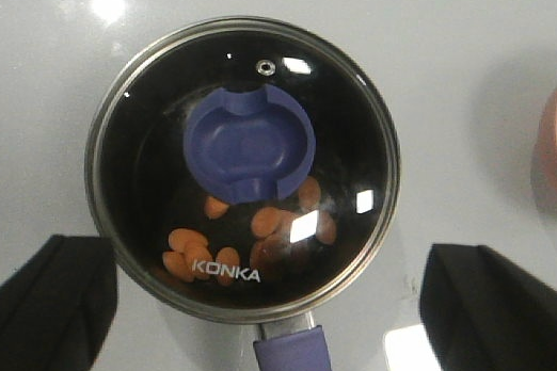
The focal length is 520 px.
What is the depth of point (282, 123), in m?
0.250
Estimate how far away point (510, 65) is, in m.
0.406
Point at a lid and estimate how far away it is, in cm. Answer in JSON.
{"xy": [244, 161], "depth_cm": 24.5}
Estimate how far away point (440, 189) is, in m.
0.383
